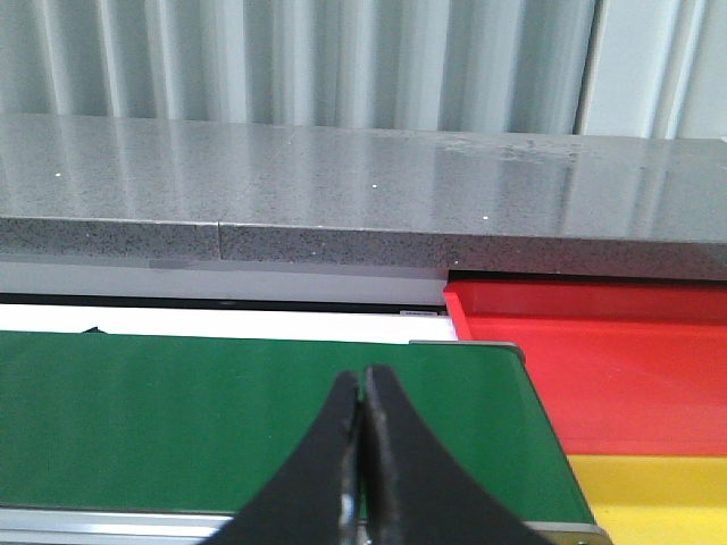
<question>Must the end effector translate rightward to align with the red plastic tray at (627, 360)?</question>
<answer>yep</answer>
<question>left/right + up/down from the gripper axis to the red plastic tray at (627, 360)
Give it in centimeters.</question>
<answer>22.9 centimeters right, then 18.5 centimeters down</answer>
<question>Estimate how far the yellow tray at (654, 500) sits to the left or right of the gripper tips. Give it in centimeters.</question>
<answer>17.4 centimeters right</answer>
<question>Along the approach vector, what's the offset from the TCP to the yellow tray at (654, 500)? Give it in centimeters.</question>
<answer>17.2 centimeters</answer>
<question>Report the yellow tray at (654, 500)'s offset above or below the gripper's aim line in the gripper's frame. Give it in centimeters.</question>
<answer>18.5 centimeters down</answer>
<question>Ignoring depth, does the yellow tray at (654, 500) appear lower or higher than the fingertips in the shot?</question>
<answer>lower</answer>
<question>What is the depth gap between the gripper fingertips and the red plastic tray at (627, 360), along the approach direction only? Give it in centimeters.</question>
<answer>33.6 centimeters</answer>
